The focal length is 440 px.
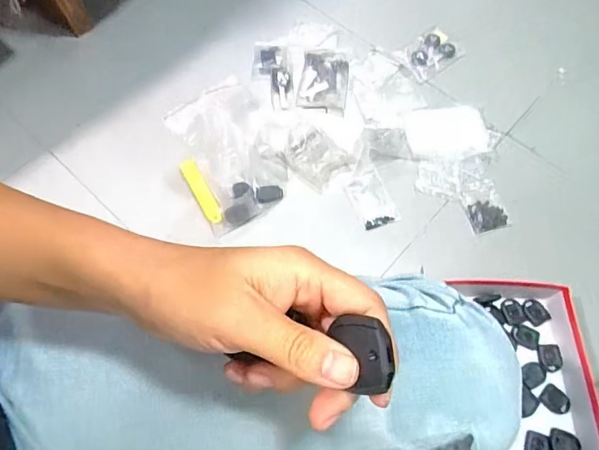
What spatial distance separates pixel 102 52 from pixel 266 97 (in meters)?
0.35

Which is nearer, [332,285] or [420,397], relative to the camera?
[332,285]

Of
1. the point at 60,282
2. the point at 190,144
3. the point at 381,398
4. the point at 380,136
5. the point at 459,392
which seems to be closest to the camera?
the point at 381,398

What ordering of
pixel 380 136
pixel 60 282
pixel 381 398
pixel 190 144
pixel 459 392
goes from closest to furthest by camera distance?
pixel 381 398 → pixel 60 282 → pixel 459 392 → pixel 190 144 → pixel 380 136

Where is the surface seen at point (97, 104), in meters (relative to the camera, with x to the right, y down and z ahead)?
(-0.388, -0.231, 0.846)

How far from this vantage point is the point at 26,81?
828 millimetres

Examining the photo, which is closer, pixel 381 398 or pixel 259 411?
pixel 381 398

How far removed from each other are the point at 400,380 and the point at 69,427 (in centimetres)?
19.8

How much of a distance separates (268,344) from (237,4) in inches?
39.57

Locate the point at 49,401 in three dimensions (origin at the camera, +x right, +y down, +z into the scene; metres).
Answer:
(-0.150, 0.106, 0.264)

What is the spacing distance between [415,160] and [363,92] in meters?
0.17

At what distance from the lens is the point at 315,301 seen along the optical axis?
0.19 metres

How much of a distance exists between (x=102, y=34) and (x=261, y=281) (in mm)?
899

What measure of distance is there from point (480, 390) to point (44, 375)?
0.25m

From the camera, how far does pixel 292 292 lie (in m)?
0.18

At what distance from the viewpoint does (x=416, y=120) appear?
2.620 feet

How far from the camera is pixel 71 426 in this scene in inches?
10.39

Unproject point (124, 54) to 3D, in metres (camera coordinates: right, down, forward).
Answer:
(-0.350, -0.341, 0.877)

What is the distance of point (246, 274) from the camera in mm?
179

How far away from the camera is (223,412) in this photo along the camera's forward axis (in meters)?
0.24

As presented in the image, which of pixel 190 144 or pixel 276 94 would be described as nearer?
pixel 190 144

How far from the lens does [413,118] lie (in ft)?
2.62

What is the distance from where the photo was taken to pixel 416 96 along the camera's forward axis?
825 mm
